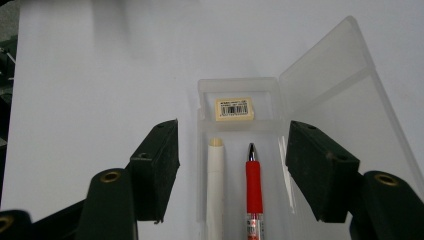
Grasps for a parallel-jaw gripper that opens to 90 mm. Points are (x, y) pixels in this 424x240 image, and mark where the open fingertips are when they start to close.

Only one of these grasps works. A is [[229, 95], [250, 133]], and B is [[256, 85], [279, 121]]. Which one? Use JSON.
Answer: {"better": "A", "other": "misses"}

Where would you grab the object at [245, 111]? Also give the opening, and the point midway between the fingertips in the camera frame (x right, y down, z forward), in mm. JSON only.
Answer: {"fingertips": [[231, 95], [235, 139]], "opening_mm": 44, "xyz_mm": [20, -4, 197]}

